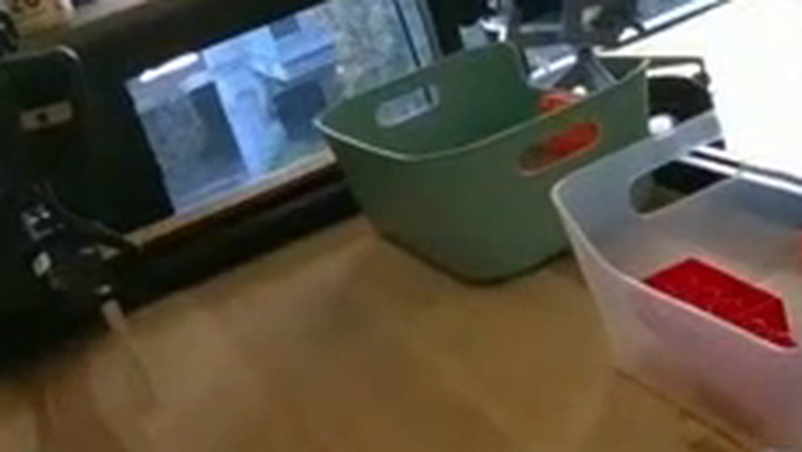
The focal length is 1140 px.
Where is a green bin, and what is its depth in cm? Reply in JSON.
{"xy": [481, 162], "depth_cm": 55.9}
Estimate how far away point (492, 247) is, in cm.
58.3
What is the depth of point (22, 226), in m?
0.722
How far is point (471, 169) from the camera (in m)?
0.560
